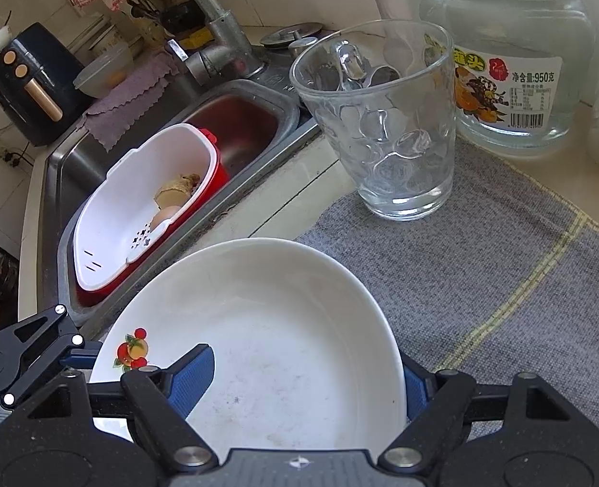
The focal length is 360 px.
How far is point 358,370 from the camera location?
0.133 m

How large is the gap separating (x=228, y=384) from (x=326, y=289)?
6.7cm

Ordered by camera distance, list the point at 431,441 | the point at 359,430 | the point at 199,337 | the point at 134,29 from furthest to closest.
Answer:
the point at 134,29 → the point at 199,337 → the point at 359,430 → the point at 431,441

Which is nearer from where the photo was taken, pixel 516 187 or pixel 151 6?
pixel 516 187

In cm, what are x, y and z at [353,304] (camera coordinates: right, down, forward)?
(2.2, 2.5, 14.5)

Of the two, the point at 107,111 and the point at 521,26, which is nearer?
the point at 521,26

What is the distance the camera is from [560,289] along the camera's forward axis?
0.144 metres

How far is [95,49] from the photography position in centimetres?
80.8

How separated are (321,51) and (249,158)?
177mm

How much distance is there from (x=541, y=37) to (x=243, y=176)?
232 mm

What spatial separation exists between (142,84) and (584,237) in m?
0.821

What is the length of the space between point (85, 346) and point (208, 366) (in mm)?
122

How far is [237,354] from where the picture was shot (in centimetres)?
16.8

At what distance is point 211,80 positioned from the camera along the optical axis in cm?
41.5

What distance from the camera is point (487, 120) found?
0.631 ft

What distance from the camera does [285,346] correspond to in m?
0.161

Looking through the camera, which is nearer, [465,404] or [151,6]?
[465,404]

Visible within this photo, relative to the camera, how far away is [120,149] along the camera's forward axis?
71.9cm

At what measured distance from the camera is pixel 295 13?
44.2 cm

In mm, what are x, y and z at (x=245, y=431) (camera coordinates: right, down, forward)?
(-25, 87, 147)

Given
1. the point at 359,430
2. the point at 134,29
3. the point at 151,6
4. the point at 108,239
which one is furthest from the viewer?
the point at 134,29

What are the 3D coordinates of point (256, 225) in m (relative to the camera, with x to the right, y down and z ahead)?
(-0.030, -0.013, 0.251)

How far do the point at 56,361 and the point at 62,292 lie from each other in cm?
20.4
